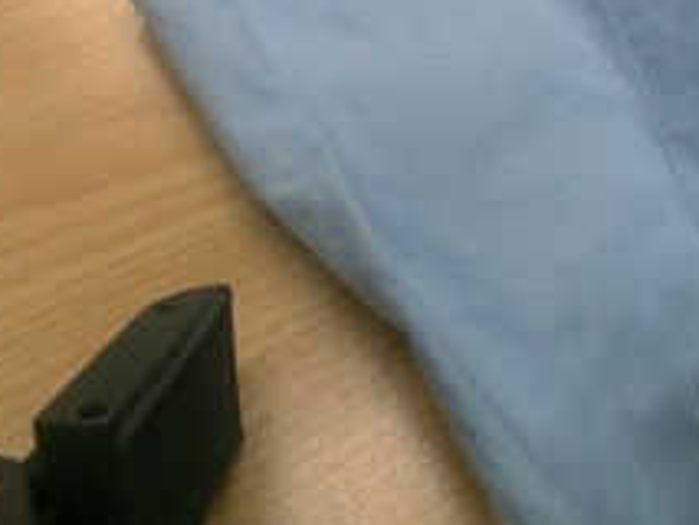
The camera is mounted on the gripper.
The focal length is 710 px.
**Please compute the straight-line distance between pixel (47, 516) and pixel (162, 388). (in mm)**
15 millimeters

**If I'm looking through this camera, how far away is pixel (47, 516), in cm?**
6.4 centimeters

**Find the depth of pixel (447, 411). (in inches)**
3.8 inches

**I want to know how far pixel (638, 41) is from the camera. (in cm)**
13.5 centimeters

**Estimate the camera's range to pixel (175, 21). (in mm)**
138 millimeters

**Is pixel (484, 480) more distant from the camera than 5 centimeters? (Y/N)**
Y

